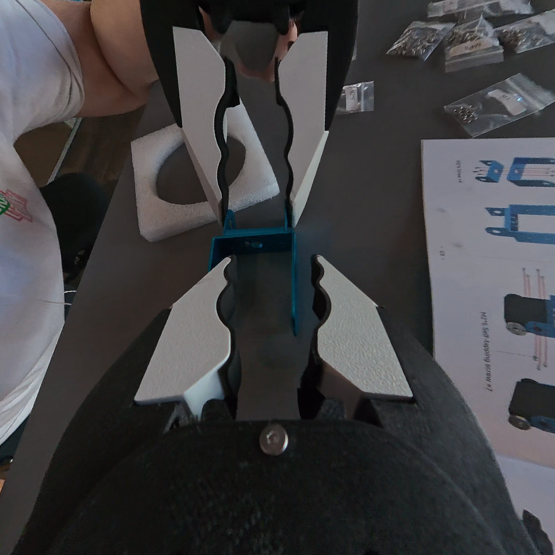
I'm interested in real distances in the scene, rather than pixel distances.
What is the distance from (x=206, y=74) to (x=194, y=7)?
0.023 meters

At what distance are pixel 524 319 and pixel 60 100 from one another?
1.527ft

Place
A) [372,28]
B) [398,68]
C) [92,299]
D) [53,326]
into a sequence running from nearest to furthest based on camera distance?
[92,299] → [398,68] → [372,28] → [53,326]

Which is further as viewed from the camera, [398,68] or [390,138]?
[398,68]

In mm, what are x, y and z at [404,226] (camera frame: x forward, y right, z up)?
(163, 89, 35)

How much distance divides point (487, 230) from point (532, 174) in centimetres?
5.8

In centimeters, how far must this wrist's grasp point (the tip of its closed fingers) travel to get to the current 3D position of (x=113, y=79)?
33.8

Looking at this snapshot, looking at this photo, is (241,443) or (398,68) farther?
(398,68)

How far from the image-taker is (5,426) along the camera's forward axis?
0.364 metres

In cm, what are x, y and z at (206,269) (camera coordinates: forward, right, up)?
(17.7, -5.4, 0.6)

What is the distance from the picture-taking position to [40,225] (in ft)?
0.892

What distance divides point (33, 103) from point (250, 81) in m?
0.236

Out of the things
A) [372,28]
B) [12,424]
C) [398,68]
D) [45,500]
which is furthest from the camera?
[12,424]

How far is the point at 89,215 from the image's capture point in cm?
112.1

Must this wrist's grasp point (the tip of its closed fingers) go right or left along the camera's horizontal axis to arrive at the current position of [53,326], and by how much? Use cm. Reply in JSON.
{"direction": "left", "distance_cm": 28.7}

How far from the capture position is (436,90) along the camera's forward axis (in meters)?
0.202

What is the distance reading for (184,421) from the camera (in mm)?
64

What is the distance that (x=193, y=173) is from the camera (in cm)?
21.5

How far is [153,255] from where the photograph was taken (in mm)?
190

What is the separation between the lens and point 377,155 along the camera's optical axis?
18.8 centimetres

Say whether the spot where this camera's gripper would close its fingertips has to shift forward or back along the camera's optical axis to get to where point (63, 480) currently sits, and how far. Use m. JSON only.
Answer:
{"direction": "back", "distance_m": 0.106}

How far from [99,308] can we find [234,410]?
0.133m

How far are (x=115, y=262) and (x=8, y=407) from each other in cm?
33.7

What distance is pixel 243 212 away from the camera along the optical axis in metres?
0.191

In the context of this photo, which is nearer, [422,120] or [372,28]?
[422,120]

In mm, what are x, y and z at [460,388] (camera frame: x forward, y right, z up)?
(117, 92, -56)

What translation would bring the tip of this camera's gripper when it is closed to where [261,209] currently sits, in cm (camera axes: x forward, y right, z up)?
(3.6, -1.1, 4.2)
